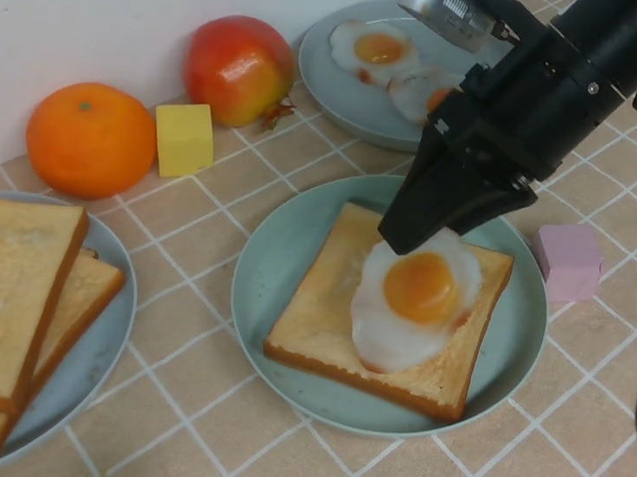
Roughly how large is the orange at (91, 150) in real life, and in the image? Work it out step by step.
Real size ~ 7.6 cm
Edges: (91, 83), (91, 199)
Apparent size = 199 - 83 = 116 px
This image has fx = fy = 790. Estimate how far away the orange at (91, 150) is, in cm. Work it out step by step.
Distance from the camera = focal length * real size / apparent size = 790 * 7.6 / 116 = 51.8 cm
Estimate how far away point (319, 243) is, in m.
0.51
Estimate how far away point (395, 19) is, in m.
0.69
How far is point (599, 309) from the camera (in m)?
0.50
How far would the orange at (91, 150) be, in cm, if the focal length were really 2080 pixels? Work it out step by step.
Distance from the camera = focal length * real size / apparent size = 2080 * 7.6 / 116 = 136.3 cm
